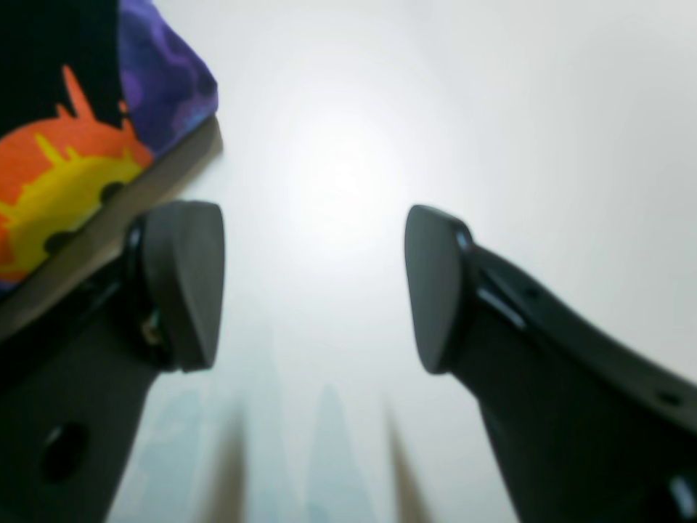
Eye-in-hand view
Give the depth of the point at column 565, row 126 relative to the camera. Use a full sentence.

From the lens, the point at column 565, row 126 is about 8.4 inches away.

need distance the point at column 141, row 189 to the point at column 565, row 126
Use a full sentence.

The direct distance between the point at column 141, row 189 and the point at column 565, row 126 works out to 8.6 inches.

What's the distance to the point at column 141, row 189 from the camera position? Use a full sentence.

The image puts the point at column 141, row 189 at a depth of 7.6 inches.

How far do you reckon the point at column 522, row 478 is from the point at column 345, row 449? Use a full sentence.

distance from the point at column 522, row 478 to the point at column 345, row 449 is roughly 3.6 inches

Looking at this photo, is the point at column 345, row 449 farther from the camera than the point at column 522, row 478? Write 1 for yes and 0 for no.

1

